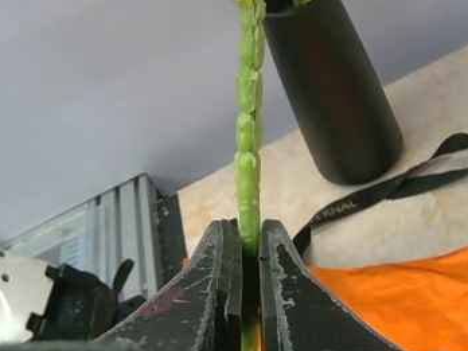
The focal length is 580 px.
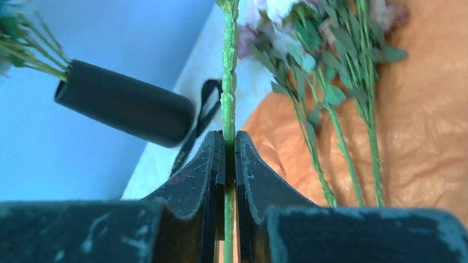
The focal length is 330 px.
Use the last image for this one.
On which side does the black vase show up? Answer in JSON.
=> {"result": "left"}
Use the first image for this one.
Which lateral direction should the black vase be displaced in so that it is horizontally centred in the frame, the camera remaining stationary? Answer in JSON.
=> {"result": "left"}
